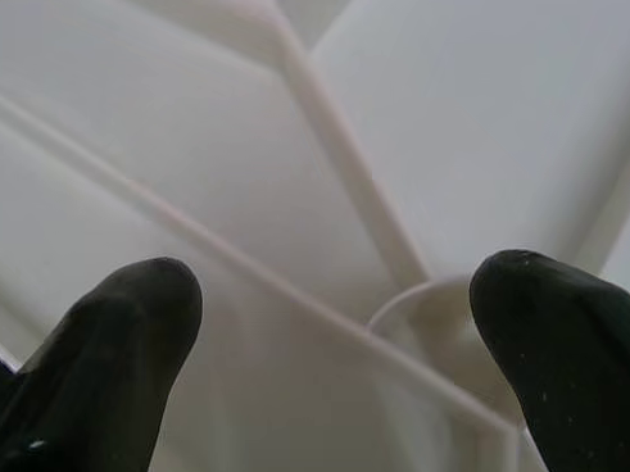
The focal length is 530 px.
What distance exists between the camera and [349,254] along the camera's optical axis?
4.95 inches

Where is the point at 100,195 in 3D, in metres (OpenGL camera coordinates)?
(-0.056, 0.011, -0.134)

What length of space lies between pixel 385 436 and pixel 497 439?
2.2 cm

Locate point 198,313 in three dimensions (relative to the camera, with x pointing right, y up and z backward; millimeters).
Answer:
(-23, -15, -99)

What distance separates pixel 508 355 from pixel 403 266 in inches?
1.35

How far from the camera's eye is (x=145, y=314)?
0.08 meters

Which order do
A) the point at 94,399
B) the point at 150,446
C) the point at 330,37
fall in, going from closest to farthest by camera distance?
the point at 94,399
the point at 150,446
the point at 330,37

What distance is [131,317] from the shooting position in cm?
7.1

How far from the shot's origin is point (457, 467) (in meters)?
0.10

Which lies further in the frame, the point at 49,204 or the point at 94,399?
the point at 49,204

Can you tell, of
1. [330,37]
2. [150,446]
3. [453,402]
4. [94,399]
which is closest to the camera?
[94,399]

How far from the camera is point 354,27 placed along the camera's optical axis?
15.2 cm

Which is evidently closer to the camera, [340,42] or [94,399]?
[94,399]

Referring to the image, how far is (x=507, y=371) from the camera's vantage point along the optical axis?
94 mm

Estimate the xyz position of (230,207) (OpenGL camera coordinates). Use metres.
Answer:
(-0.022, 0.007, -0.132)

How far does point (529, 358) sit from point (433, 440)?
0.108 ft

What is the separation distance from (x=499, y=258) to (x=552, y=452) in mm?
34

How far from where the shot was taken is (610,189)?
138 millimetres

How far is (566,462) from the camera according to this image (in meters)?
0.07

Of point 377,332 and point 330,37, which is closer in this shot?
point 377,332

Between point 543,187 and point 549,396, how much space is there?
0.238ft

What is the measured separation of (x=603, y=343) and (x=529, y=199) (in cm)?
7.4

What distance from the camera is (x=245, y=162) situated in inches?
5.47
